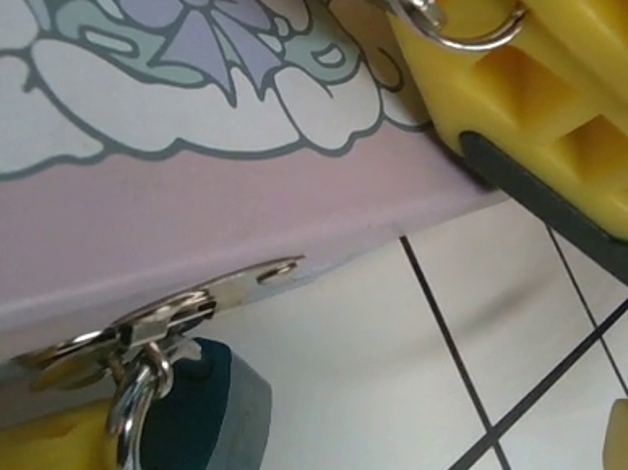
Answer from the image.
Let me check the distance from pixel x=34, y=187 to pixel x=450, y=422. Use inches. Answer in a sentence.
The direct distance between pixel x=34, y=187 and pixel x=450, y=422 works out to 6.2 inches.

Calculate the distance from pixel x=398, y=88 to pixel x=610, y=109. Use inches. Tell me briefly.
From pixel x=398, y=88 to pixel x=610, y=109 it is 1.1 inches.

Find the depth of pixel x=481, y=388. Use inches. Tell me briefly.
Pixel x=481, y=388 lies at roughly 7.7 inches from the camera.

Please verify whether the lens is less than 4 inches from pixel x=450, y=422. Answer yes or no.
no

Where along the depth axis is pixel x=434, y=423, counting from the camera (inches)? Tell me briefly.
The range from the camera to pixel x=434, y=423 is 6.9 inches.

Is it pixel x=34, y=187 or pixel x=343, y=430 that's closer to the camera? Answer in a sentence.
From the camera's viewpoint, the closer of pixel x=34, y=187 and pixel x=343, y=430 is pixel x=34, y=187.

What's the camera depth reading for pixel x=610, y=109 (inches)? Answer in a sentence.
From the look of it, pixel x=610, y=109 is 2.6 inches from the camera.

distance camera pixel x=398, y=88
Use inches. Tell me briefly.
Pixel x=398, y=88 sits 3.2 inches from the camera.

